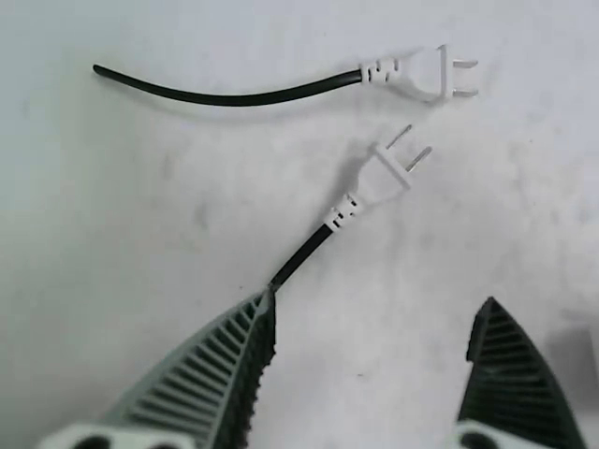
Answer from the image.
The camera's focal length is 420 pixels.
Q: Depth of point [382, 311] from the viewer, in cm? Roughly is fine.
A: Around 16 cm
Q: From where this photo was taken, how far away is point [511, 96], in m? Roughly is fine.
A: Around 0.16 m
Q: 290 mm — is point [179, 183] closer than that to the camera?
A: Yes
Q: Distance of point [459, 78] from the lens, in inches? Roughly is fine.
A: Around 7 in
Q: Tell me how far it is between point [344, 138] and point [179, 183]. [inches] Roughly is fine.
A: Around 3 in
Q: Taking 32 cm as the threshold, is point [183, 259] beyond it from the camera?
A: No
